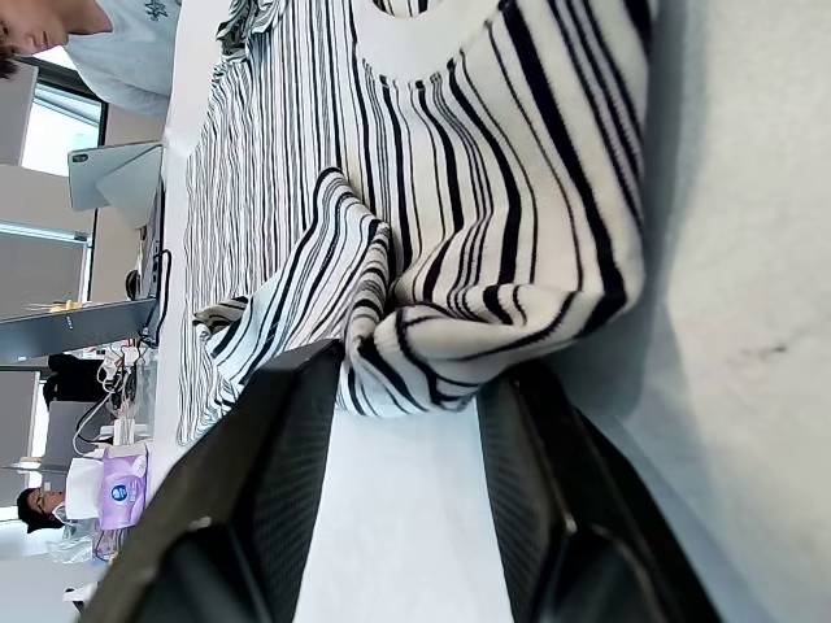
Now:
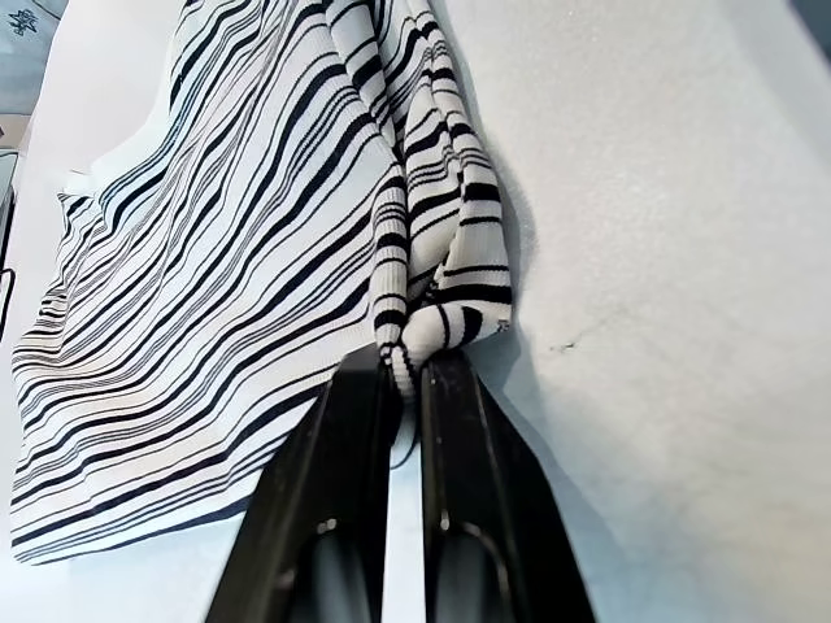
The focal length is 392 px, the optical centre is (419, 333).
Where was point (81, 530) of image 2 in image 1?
hidden
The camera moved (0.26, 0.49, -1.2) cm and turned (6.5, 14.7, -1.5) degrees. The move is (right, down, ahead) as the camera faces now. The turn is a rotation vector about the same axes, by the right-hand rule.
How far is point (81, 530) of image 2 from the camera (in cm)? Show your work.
In image 1: hidden, so can't triangulate
Estimated depth ≈ 18.1 cm
